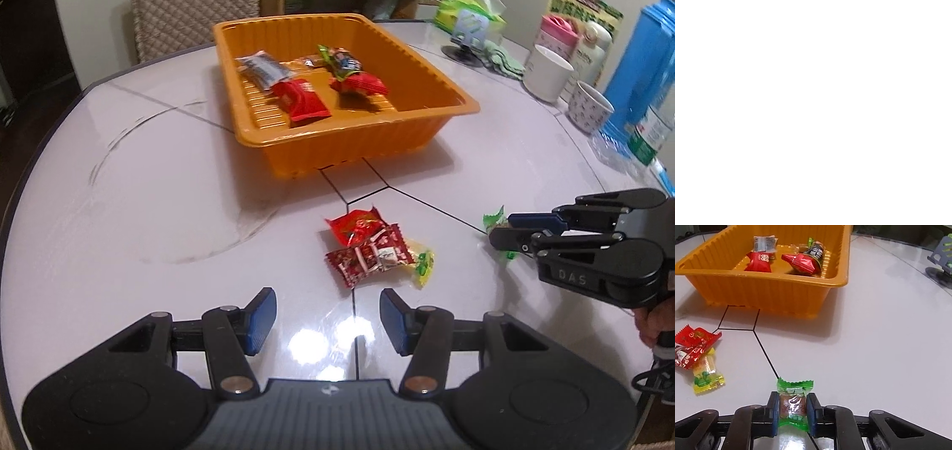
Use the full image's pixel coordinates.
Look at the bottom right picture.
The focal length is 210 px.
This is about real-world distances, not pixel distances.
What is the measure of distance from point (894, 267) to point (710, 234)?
483mm

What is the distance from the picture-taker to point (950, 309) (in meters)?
0.312

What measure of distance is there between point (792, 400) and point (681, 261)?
0.752ft

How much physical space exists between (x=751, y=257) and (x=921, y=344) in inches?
11.11

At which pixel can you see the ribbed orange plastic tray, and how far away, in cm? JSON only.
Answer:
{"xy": [765, 293], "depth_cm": 22.9}

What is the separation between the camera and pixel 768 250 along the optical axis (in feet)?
1.140

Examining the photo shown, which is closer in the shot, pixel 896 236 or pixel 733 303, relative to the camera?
pixel 733 303

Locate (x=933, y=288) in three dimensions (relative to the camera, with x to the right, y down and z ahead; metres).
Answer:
(0.232, -0.094, 0.352)

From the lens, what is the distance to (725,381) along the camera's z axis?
18.7 centimetres

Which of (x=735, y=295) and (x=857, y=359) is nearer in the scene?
(x=857, y=359)

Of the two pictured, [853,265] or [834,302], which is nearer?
[834,302]

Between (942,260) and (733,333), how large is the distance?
407 millimetres

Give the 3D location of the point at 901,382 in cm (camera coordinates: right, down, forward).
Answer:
(9.2, 4.6, 20.2)

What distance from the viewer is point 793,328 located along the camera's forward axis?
24.4 centimetres

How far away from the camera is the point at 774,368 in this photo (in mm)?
203

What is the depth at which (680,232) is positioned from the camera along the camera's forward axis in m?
2.209

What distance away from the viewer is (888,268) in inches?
15.20

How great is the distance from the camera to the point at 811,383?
15.4 cm

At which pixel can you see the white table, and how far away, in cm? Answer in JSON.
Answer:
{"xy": [892, 350], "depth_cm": 23.3}

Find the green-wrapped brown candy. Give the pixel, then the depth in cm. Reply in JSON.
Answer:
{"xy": [794, 401], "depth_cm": 13.4}
